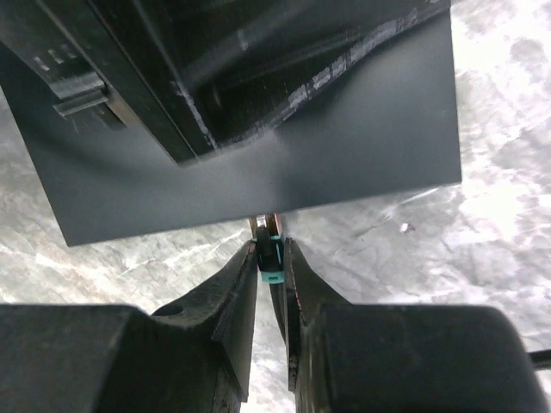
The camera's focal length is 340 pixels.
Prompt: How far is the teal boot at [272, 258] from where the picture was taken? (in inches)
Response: 5.7 inches

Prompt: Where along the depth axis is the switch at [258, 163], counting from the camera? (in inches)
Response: 5.2 inches

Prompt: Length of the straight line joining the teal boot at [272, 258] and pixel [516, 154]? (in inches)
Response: 4.2 inches

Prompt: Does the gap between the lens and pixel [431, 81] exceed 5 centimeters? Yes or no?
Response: yes

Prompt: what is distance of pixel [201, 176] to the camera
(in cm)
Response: 13.3 centimeters

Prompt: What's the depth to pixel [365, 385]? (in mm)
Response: 29 millimeters

